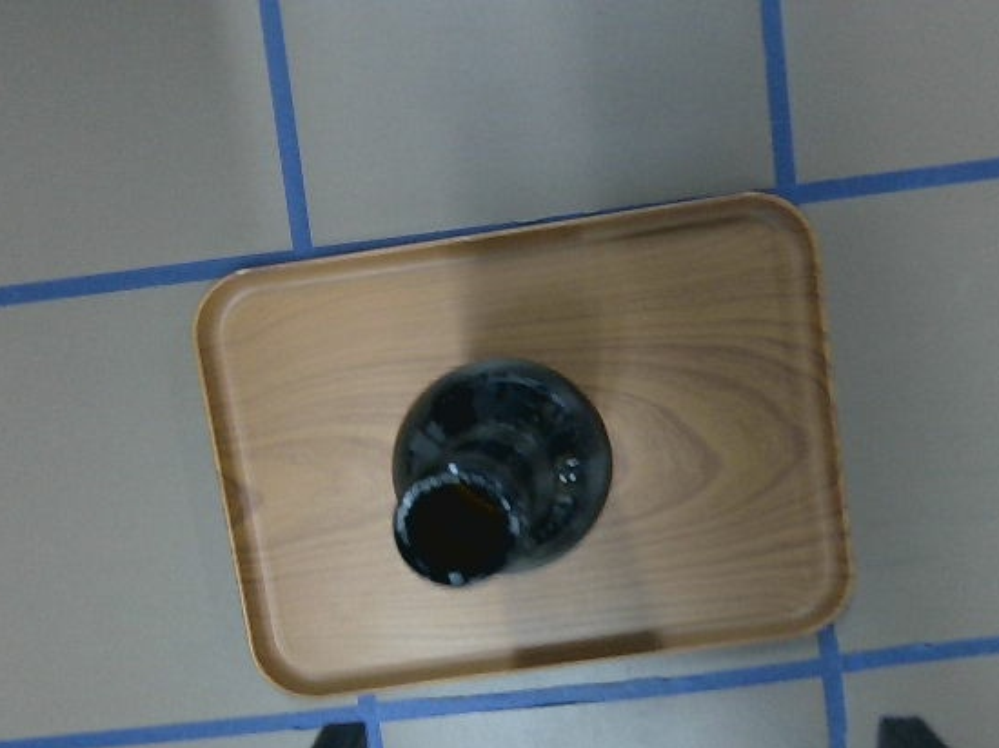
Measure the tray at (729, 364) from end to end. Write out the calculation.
Real size ≈ 31.6 cm
Edges: (223, 489), (832, 407)
Size in pixels = √((832 - 223)² + (489 - 407)²) = 614 px
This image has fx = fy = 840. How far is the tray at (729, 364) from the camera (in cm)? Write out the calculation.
Distance = focal length × real size / size in pixels = 840 × 31.6 / 614 = 43.2 cm
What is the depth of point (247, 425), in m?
0.434
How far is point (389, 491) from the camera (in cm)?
43.6
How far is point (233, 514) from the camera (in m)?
0.438
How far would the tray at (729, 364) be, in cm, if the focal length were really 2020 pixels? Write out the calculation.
Distance = focal length × real size / size in pixels = 2020 × 31.6 / 614 = 104.0 cm
